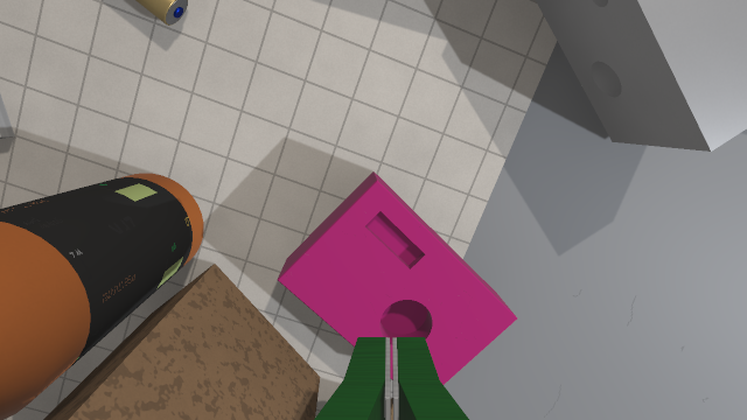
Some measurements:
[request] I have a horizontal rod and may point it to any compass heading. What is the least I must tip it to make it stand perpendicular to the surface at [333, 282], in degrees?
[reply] 90
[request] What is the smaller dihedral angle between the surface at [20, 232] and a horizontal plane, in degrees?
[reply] 89
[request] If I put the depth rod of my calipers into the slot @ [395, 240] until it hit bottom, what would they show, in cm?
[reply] 0.5
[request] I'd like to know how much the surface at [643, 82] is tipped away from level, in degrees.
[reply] 90
